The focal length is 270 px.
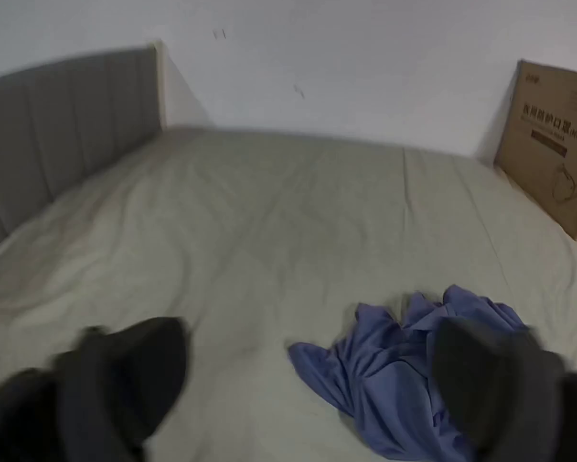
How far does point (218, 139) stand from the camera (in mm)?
910

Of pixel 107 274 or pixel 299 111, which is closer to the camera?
pixel 107 274

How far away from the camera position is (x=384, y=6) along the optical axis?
0.695 m

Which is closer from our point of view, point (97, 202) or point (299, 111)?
point (97, 202)

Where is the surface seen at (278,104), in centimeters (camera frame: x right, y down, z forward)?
(-4.4, -49.2, 98.1)

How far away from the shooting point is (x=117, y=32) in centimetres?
83.0

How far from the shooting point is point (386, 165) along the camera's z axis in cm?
80.0

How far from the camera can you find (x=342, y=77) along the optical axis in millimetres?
884

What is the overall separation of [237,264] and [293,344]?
0.165 metres

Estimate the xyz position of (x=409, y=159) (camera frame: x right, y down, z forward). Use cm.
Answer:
(42.3, -24.4, 86.2)

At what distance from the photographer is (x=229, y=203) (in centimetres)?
57.5

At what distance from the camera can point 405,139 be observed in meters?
0.994

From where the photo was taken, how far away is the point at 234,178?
66.9 cm

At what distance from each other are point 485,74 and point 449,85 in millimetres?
181

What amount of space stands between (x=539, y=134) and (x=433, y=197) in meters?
0.592

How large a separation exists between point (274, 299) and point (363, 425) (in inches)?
8.21

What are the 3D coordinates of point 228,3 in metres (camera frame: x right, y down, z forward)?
(-0.248, -0.836, 0.754)

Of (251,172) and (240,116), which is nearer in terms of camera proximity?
(251,172)

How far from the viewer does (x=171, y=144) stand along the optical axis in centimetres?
86.5

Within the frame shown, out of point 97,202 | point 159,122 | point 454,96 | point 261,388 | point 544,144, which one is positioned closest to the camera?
point 261,388

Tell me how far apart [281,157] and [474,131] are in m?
0.848

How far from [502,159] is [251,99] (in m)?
1.123

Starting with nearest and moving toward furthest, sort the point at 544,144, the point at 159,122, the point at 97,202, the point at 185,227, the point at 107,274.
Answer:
the point at 107,274, the point at 185,227, the point at 97,202, the point at 544,144, the point at 159,122
